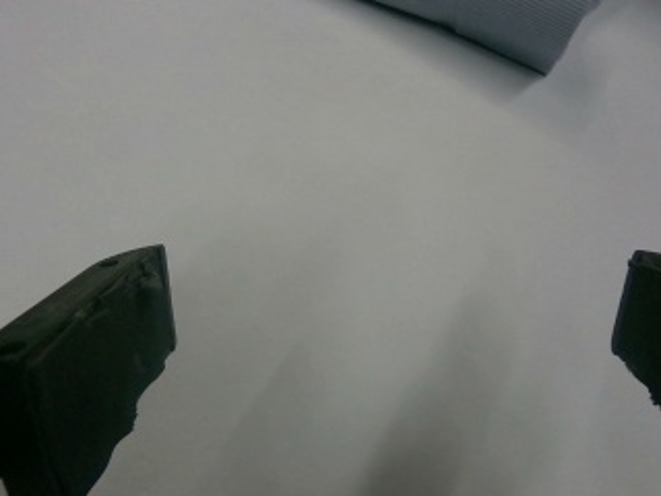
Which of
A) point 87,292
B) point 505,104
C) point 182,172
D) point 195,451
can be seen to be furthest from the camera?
point 505,104

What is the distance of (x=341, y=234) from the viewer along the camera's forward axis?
6.36 inches

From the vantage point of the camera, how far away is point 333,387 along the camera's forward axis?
13.2cm

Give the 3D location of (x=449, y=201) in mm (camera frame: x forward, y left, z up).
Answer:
(174, -47, 18)

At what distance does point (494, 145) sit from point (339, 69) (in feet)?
0.264

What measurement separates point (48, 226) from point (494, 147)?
17.5cm

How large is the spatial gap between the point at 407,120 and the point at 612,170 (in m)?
0.093

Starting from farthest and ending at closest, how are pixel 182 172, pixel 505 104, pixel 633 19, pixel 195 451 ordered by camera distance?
pixel 633 19 → pixel 505 104 → pixel 182 172 → pixel 195 451

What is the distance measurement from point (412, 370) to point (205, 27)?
187mm

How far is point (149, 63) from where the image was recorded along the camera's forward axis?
201 mm

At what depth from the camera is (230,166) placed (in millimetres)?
174

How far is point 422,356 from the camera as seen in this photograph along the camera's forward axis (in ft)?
0.459

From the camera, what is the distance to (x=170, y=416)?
0.125 m

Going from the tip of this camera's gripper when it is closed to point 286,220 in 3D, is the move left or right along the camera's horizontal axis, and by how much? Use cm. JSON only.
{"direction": "left", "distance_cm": 3.1}

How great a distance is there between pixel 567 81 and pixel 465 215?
11.4 centimetres

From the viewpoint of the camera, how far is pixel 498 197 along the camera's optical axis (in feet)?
0.583

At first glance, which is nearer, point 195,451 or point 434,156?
point 195,451

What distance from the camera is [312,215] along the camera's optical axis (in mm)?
165

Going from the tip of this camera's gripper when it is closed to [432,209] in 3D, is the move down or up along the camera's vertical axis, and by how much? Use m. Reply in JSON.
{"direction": "up", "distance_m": 0.022}

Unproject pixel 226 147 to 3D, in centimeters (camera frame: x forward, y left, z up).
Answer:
(17.9, 4.1, 4.0)

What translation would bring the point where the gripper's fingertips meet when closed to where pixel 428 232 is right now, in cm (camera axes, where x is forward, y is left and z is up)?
(5.3, -2.2, 1.3)

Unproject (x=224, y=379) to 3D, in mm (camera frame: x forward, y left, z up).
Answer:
(131, 31, -38)

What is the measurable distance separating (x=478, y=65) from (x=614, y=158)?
0.262ft

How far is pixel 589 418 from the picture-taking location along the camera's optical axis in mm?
133

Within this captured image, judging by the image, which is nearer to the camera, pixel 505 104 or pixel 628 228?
pixel 628 228

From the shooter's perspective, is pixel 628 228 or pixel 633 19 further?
pixel 633 19

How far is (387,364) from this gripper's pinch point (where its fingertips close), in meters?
0.038
